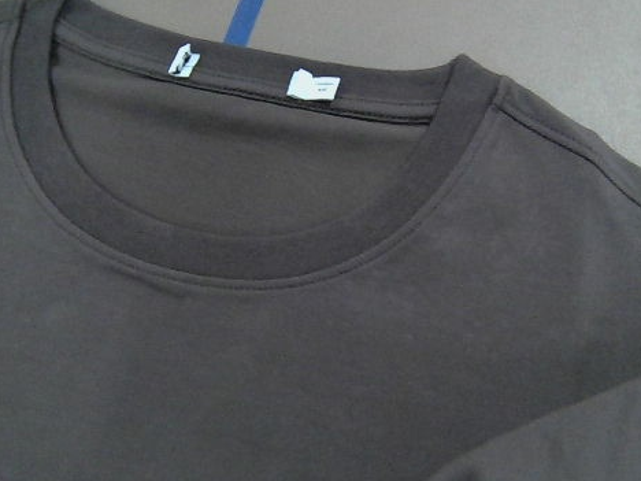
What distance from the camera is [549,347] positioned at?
0.213 meters

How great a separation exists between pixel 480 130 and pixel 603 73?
57mm

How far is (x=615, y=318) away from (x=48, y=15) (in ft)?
0.839

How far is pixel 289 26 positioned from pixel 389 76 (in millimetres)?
48

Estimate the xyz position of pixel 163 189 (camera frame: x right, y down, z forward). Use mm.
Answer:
(-60, -19, 243)

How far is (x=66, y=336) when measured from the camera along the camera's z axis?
223mm

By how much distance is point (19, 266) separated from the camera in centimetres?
23.4

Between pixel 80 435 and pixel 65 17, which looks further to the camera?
pixel 65 17

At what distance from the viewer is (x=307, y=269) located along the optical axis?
22.8 cm

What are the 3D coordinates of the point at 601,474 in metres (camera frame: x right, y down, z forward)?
(0.089, 0.074, 0.196)

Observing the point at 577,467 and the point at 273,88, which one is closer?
the point at 577,467

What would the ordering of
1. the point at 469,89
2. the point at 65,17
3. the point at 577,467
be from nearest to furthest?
the point at 577,467, the point at 469,89, the point at 65,17

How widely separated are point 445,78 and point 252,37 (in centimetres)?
8.1

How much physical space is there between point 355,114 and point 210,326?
100 millimetres

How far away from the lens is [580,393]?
20.6 cm

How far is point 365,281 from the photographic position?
225 mm

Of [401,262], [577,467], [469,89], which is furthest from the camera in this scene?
[469,89]

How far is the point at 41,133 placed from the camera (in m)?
0.254

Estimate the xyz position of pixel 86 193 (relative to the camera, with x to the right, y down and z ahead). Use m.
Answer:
(-0.089, -0.018, 0.244)

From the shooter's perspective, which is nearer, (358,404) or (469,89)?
(358,404)

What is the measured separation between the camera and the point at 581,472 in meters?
0.196

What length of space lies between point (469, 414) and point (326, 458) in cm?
4.9

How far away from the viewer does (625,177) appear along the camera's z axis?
0.235 meters
